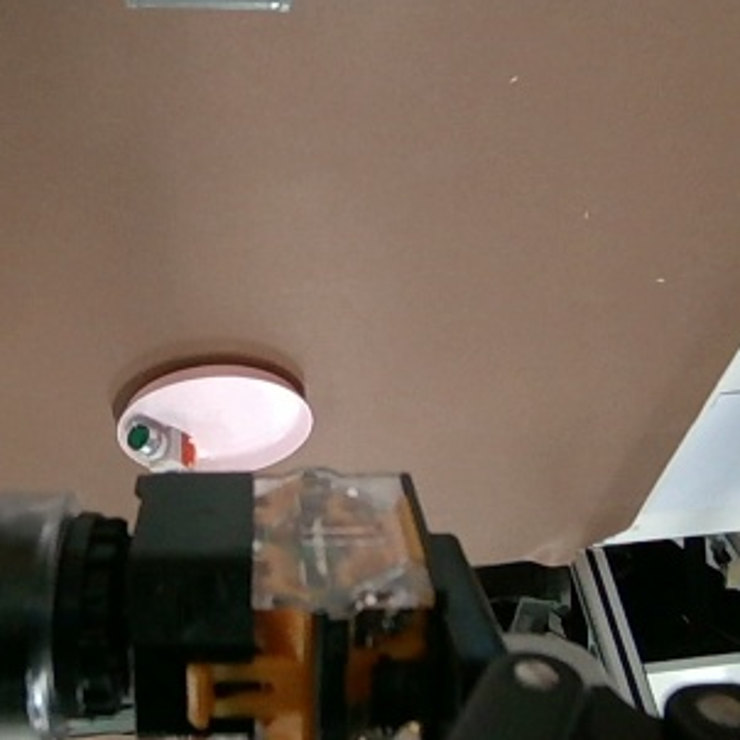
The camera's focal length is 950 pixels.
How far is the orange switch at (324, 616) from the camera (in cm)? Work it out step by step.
Real size ~ 2.5 cm
Opposite edges: (252, 590), (430, 655)
Size in pixels = sqrt((430 - 252)**2 + (655 - 590)**2) = 189 px
Distance from the camera = focal length * real size / size in pixels = 950 * 2.5 / 189 = 12.6 cm
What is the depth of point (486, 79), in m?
0.623
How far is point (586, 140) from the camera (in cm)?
67.5
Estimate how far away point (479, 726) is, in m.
0.101
